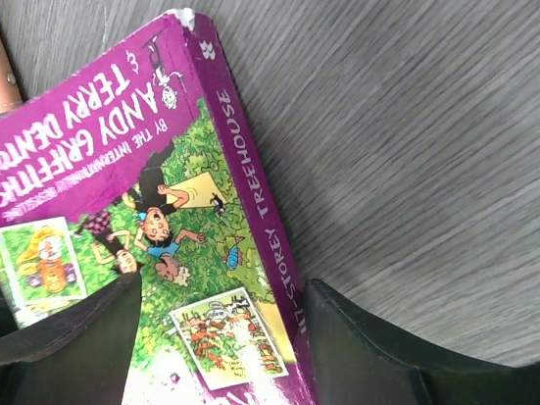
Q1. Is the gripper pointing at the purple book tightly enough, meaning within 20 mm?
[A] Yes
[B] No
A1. B

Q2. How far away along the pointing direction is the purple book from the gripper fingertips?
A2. 29 mm

